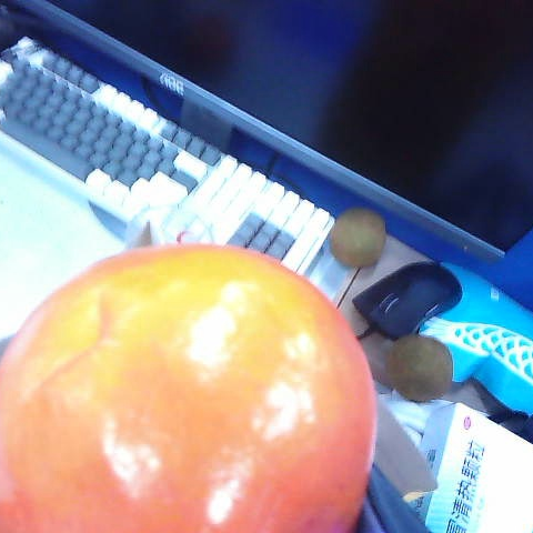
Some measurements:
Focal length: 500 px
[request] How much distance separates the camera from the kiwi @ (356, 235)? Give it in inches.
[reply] 21 in
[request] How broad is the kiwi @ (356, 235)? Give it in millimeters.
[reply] 59 mm
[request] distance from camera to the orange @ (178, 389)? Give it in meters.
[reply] 0.08 m
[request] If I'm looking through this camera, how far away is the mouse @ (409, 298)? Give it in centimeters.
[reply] 50 cm
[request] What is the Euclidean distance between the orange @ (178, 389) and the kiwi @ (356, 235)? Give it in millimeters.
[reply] 490 mm
